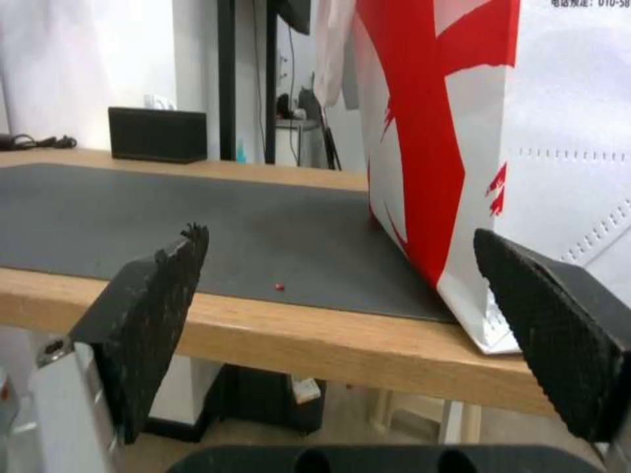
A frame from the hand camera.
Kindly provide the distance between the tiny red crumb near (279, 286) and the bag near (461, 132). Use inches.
approximately 6.8 in
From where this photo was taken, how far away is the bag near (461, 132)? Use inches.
approximately 8.2 in
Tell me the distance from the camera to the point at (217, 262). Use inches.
approximately 12.8 in
